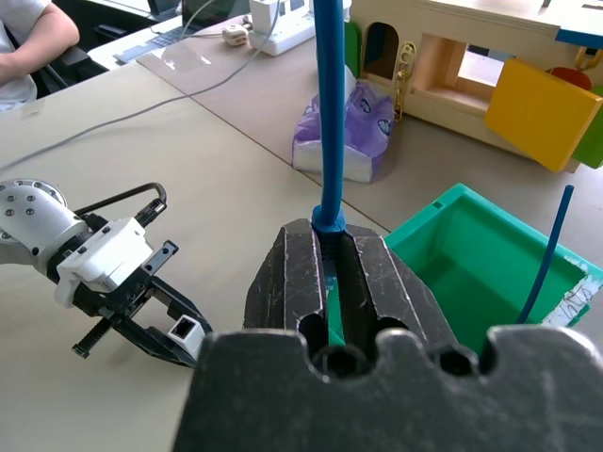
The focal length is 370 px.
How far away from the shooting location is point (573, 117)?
0.332m

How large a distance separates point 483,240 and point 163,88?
523 millimetres

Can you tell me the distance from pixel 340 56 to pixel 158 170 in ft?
1.397

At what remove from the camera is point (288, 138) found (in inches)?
19.30

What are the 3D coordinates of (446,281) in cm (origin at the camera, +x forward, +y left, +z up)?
(32.8, -13.1, -5.1)

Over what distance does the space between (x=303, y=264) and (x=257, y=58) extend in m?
0.648

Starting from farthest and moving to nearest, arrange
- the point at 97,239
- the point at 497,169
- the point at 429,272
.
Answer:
1. the point at 497,169
2. the point at 429,272
3. the point at 97,239

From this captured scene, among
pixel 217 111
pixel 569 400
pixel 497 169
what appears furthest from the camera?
pixel 217 111

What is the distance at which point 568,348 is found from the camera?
0.191 feet

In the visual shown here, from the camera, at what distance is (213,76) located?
2.021 feet

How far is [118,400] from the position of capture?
0.913 feet

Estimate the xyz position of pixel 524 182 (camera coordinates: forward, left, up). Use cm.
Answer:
(41.1, -25.2, 4.6)

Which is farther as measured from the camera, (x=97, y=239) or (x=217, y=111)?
(x=217, y=111)

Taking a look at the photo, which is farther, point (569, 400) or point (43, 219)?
point (43, 219)

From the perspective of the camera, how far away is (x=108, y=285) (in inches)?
9.73

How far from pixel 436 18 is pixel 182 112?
1.169ft

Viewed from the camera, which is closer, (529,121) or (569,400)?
(569,400)

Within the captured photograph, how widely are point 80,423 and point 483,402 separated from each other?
310mm

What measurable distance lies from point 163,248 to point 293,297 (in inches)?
9.75

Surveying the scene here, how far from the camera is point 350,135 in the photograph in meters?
0.411

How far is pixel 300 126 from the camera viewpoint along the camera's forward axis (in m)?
0.434

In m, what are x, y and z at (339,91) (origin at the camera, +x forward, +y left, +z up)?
(0.078, -0.009, 0.027)

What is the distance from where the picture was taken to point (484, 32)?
388mm
